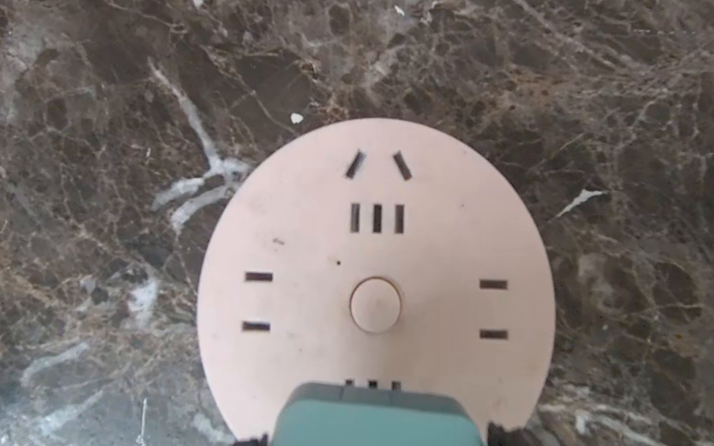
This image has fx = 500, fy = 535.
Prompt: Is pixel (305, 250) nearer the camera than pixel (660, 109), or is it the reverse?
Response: Pixel (305, 250).

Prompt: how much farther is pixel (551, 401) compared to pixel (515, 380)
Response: 0.027 metres.

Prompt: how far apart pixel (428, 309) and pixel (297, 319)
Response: 0.037 metres.

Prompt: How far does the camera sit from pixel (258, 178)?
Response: 0.146 metres.

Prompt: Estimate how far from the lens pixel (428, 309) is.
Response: 0.142 metres.

